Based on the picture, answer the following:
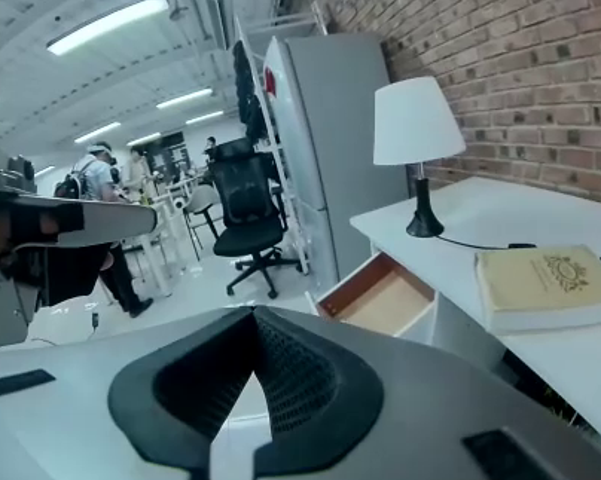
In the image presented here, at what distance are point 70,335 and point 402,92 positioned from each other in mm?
2605

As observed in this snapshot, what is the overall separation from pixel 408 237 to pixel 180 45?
3628 mm

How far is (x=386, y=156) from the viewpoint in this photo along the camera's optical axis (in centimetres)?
46.6

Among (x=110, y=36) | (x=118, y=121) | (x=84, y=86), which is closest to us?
(x=110, y=36)

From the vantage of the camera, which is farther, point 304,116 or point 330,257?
point 330,257

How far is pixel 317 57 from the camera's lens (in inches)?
32.44

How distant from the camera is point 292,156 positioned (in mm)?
1221

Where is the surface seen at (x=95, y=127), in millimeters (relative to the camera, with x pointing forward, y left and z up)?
(2948, 4008, 2096)

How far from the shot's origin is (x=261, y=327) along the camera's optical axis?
107 millimetres

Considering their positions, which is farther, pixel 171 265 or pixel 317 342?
pixel 171 265

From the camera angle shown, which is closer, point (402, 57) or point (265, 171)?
point (402, 57)

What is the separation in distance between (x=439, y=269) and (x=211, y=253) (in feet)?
7.99

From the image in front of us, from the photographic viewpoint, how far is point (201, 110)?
11.348 ft

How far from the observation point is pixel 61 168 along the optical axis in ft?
9.95

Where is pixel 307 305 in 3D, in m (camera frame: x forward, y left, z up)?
(1.511, -0.049, -0.433)

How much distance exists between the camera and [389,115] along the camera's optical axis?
1.420 feet

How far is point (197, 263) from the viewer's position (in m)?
2.33

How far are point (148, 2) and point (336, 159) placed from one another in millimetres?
1942

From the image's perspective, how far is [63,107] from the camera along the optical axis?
6.346 feet

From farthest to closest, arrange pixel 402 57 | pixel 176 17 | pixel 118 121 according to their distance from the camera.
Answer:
pixel 118 121
pixel 176 17
pixel 402 57

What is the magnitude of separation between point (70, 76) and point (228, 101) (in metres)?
2.68

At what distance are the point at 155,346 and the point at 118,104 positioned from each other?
16.719 ft

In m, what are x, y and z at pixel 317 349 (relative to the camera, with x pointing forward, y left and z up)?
(0.080, -0.007, -0.039)
